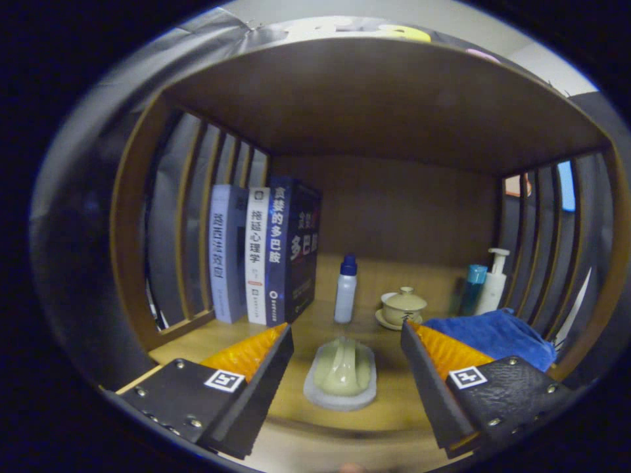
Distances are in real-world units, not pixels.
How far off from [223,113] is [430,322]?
447 millimetres

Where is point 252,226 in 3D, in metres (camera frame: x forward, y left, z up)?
(0.311, 0.095, 0.017)

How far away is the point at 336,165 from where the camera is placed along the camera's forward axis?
428 mm

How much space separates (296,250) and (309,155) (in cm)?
24.7

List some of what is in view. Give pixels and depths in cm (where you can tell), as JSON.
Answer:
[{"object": "whitish oval soap dish", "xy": [340, 402], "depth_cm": 13.9}, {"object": "darker wooden top board", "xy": [377, 98], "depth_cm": 18.6}, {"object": "teal cylindrical bottle", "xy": [472, 286], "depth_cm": 29.7}, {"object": "wooden tabletop", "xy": [384, 407]}, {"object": "pale green soap bar", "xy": [342, 366], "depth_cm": 16.5}, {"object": "slim white plastic bottle", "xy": [345, 289], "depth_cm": 33.8}]

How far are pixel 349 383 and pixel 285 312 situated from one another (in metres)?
0.175

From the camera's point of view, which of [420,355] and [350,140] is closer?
[420,355]

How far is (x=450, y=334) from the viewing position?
199mm

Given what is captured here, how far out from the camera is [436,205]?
0.381 m

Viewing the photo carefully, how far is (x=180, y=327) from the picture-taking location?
238 millimetres

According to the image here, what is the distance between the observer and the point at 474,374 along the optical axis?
0.051 m

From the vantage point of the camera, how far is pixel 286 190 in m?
0.298

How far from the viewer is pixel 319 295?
449 millimetres

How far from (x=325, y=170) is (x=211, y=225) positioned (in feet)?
0.852

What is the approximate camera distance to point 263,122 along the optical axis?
28.2 centimetres

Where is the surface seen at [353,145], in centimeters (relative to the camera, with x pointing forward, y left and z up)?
(34.9, -6.2, 18.8)

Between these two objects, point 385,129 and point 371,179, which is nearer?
point 385,129

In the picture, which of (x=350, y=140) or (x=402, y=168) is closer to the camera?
(x=350, y=140)
